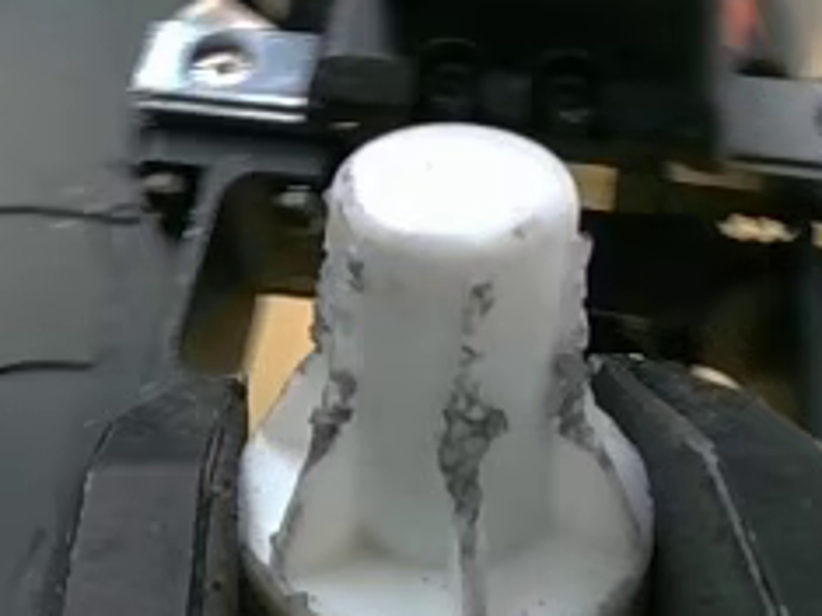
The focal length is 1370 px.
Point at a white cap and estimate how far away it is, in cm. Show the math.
Pixel: (442, 505)
Edges: (242, 499), (644, 488)
Apparent size = sqrt((644 - 242)^2 + (499 - 488)^2) = 402 px
True size: about 2.4 cm
Depth = focal length * true size / apparent size = 1370 * 2.4 / 402 = 8.2 cm
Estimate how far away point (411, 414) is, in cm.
7.6
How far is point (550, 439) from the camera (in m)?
0.078
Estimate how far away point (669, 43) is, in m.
0.129
